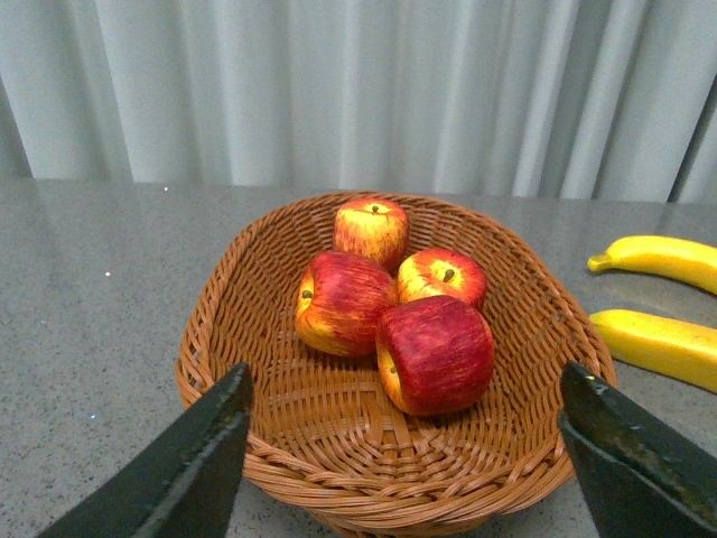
Operator: Tell me whether the apple basket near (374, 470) is above or below the gripper axis in the wrist view, and how far. (Unit: cm)
Robot: 14.1 centimetres down.
Operator: sideways move needed to align with the banana near (668, 346)? (Unit: cm)
Robot: 21.5 centimetres to the right.
Operator: Measured only along the gripper's pointing direction, how far away from the fingertips is the banana near (668, 346)? (Unit: cm)
Robot: About 17.3 centimetres.
Operator: Determine the axial distance between the fingertips and the apple basket. (Unit: cm)
Robot: About 7.8 centimetres.
